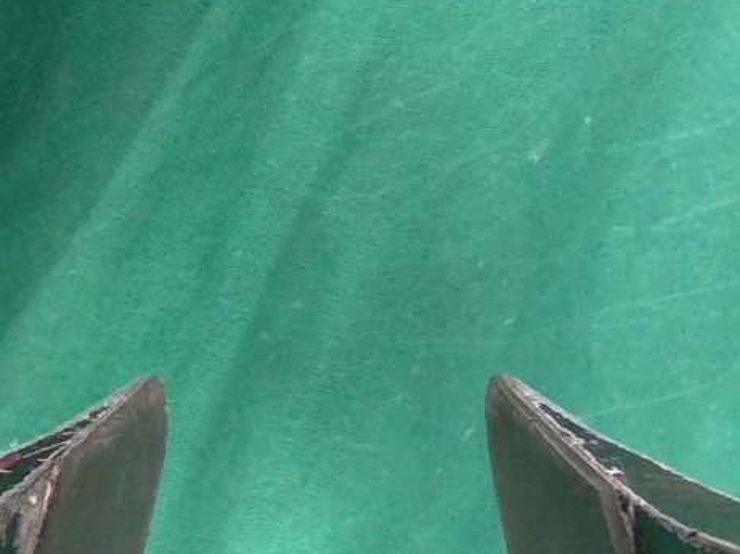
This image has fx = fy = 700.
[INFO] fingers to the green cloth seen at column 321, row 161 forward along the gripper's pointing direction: 7.9 cm
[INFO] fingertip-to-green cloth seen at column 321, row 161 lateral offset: Left 0.2 cm
